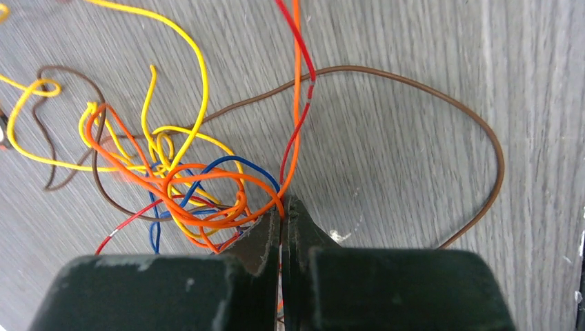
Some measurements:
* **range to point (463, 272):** 3.3 cm
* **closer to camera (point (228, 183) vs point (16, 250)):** Point (228, 183)
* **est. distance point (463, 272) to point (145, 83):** 15.2 cm
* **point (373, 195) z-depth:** 13.4 cm
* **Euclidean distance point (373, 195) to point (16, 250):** 36.8 cm
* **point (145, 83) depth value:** 14.4 cm
